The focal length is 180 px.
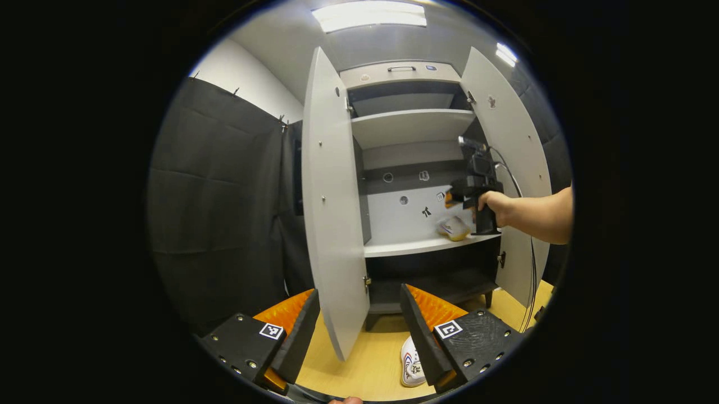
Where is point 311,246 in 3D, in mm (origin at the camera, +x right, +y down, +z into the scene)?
(-67, 65, 236)

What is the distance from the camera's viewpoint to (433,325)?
3.14 inches

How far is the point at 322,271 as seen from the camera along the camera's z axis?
239 mm

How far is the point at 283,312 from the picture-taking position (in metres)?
0.096

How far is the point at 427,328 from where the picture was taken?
0.248 ft

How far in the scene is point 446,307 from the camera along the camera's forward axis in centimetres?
9.5

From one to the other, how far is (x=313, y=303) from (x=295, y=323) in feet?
0.122

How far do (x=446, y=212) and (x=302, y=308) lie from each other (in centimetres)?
62.8

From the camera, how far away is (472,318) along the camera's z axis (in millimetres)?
68

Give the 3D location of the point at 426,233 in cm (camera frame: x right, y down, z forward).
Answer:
(24.4, 11.8, 62.1)

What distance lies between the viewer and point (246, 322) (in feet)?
0.224

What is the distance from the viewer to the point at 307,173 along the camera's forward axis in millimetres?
241
